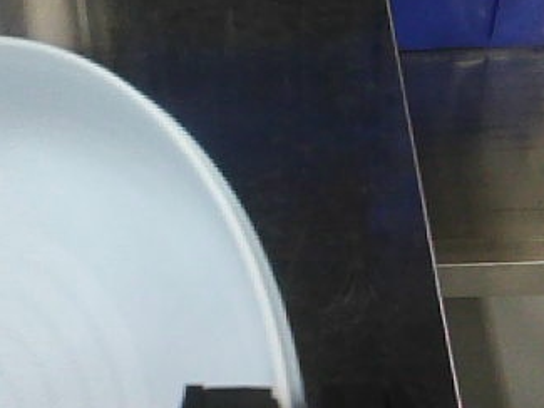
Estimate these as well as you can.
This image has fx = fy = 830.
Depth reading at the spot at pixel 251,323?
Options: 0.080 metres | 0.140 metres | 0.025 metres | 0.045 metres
0.140 metres
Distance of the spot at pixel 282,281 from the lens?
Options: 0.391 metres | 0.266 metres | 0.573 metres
0.391 metres
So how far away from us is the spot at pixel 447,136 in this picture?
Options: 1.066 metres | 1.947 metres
1.066 metres
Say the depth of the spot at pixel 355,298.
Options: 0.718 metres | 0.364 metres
0.364 metres
